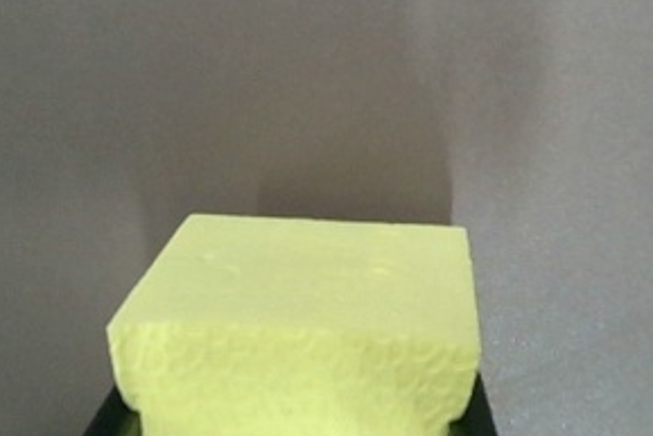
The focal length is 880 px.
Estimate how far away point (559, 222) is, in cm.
20.3
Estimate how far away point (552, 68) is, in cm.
19.8
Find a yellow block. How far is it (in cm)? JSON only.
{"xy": [294, 355], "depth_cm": 13.3}
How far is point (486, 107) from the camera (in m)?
0.200
